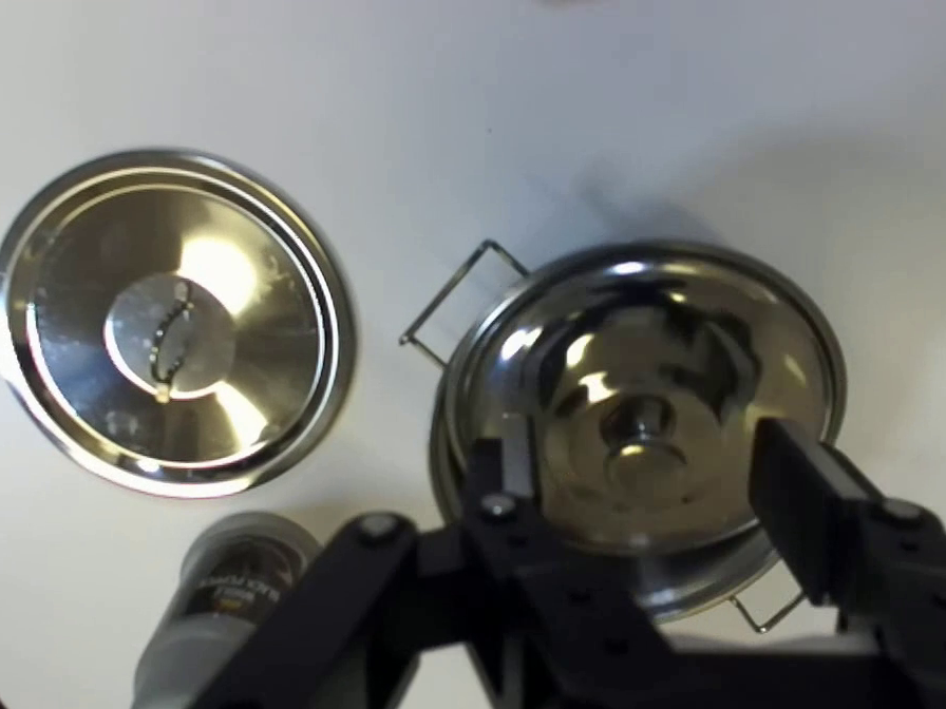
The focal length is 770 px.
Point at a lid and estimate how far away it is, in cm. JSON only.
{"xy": [170, 309], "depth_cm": 21.3}
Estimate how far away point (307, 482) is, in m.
0.23
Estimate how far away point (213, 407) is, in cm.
22.2
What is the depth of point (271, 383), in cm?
22.1
